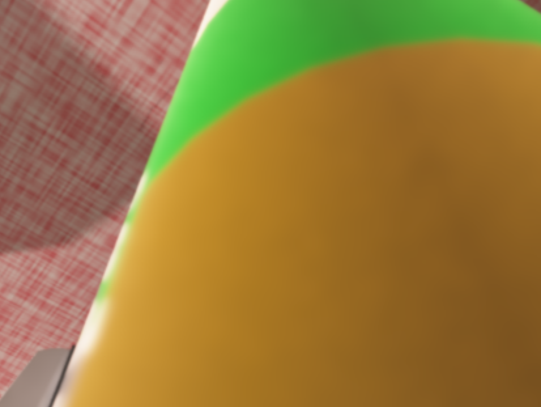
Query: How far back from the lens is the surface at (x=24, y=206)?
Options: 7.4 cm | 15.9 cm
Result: 15.9 cm
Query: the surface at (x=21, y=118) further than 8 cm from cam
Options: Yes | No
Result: Yes
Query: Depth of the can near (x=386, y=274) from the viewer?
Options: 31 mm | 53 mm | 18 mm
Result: 18 mm
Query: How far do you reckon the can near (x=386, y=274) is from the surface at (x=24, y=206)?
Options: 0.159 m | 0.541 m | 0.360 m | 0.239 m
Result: 0.159 m
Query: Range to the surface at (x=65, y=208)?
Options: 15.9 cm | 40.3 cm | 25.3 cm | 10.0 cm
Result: 15.9 cm
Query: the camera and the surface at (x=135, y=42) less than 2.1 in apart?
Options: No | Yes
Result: No
